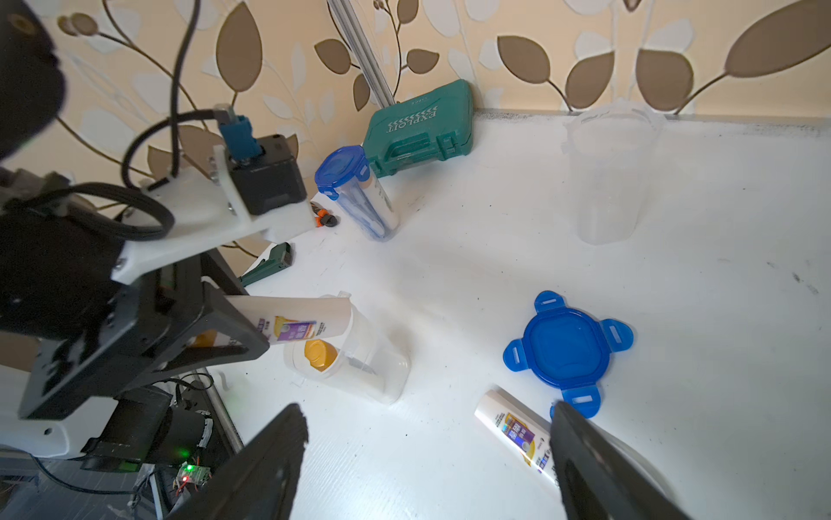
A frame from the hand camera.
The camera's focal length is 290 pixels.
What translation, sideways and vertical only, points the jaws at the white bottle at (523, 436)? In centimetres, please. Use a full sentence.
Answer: The gripper is lined up with the white bottle at (523, 436) once it moves 9.8cm right and 18.7cm down.
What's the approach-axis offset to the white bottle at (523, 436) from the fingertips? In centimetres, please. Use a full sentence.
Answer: The white bottle at (523, 436) lies ahead of the gripper tips, along the gripper axis, by 11.9cm.
